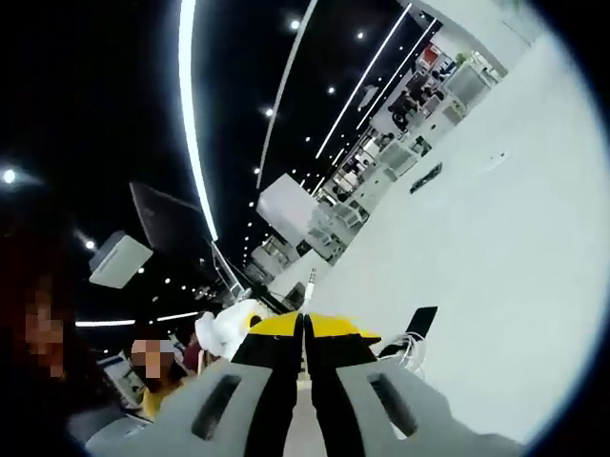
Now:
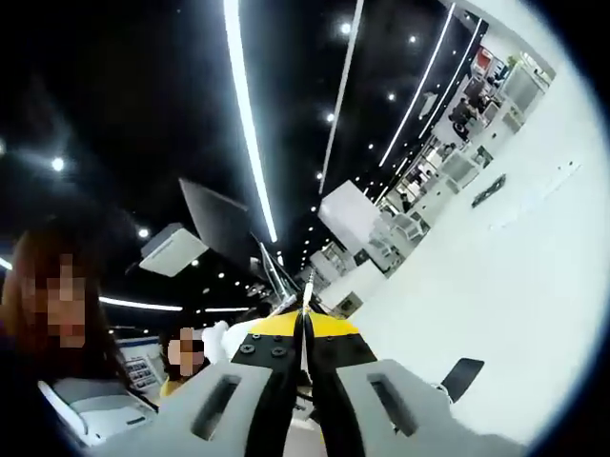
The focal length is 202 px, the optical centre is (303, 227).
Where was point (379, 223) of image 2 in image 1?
[318, 213]
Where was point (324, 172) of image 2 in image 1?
[261, 167]
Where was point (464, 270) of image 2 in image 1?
[408, 247]
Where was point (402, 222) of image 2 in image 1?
[341, 211]
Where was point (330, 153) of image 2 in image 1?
[267, 147]
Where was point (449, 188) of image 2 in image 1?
[387, 176]
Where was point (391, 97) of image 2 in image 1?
[331, 90]
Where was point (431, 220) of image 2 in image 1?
[369, 207]
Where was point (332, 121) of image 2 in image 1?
[270, 115]
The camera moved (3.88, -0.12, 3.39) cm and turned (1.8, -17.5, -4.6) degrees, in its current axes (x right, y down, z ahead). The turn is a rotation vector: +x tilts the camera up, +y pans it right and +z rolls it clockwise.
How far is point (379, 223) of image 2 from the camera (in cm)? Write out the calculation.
Match in image 1: (318, 213)
Lens distortion: small
Without the rotation = (318, 213) rotated by (-1.8, 17.5, 4.6) degrees = (384, 223)
Shift in x = 384 − 379 = 5 px, too small to triangulate
Estimated depth ≈ 400.8 cm
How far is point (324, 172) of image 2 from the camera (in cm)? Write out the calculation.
Match in image 1: (261, 167)
Lens distortion: small
Without the rotation = (261, 167) rotated by (-1.8, 17.5, 4.6) degrees = (328, 174)
Shift in x = 328 − 324 = 4 px, too small to triangulate
Estimated depth ≈ 415.7 cm
